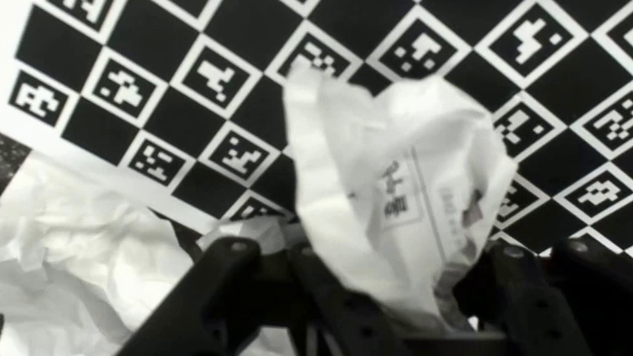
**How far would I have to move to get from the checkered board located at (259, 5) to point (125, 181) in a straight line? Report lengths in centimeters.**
8.2 centimeters

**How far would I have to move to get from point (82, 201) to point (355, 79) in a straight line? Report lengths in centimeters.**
11.8 centimeters

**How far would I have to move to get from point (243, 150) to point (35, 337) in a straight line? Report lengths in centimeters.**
12.4 centimeters

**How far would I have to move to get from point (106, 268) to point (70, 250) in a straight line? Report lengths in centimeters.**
1.6 centimeters

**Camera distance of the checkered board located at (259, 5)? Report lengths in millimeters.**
124 millimeters

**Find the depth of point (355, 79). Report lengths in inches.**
5.5 inches

